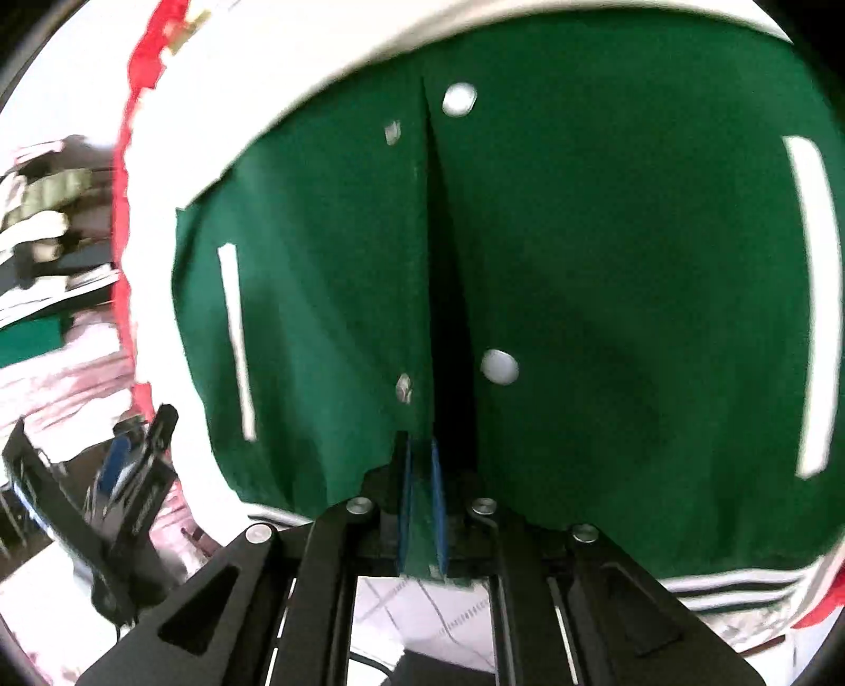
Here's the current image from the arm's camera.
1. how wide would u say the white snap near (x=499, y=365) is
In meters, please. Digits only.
0.014
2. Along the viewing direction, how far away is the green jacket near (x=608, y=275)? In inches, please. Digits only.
3.7
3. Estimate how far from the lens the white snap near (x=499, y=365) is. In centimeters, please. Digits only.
11.5
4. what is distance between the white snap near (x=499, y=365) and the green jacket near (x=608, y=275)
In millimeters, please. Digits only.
51
